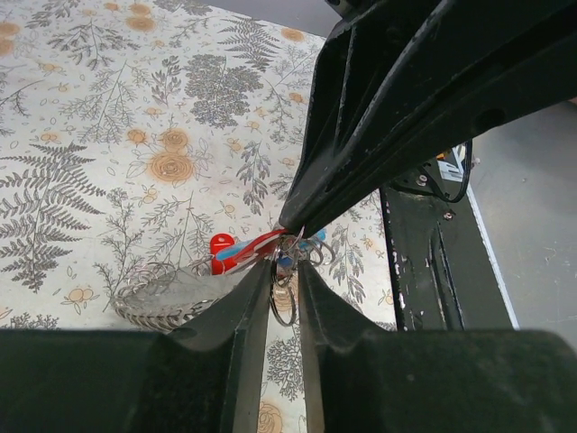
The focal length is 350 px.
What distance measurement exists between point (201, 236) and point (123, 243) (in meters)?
0.066

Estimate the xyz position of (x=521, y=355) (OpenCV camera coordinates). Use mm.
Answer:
(22, 13, 33)

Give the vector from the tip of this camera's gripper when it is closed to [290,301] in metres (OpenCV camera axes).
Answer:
(0.004, 0.052, 0.157)

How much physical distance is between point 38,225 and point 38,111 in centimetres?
14.5

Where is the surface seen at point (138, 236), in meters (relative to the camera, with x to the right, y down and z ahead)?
(-0.134, 0.014, 0.307)

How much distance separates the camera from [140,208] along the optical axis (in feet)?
1.059

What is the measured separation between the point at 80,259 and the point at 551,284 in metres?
0.482

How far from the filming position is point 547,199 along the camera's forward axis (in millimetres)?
486

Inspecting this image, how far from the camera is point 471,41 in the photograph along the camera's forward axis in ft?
0.288

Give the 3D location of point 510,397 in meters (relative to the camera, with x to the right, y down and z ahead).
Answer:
(0.019, 0.015, 0.030)

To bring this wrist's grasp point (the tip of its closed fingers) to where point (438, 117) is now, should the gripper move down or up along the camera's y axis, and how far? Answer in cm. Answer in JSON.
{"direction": "up", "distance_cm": 4.9}

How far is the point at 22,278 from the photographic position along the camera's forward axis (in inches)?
10.36

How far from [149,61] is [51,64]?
0.357 ft

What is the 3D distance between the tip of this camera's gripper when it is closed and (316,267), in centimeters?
18.8

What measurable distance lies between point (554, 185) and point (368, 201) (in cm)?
32.3

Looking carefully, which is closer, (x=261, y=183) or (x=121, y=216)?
(x=121, y=216)

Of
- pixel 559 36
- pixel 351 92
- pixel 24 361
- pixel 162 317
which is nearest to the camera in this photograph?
pixel 24 361

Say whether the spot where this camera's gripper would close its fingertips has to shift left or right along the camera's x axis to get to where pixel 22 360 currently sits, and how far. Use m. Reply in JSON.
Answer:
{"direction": "left", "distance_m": 0.021}

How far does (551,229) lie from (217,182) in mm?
425

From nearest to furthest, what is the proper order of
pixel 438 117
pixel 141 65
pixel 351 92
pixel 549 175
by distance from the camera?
pixel 438 117
pixel 351 92
pixel 141 65
pixel 549 175

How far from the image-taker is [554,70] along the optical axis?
3.50 inches

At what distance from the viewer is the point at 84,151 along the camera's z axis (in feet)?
1.130

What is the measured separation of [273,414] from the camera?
0.252 metres

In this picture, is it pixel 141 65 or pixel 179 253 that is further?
pixel 141 65

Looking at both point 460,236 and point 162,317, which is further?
point 460,236

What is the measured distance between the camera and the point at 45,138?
0.342m

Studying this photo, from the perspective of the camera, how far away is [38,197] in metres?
0.304
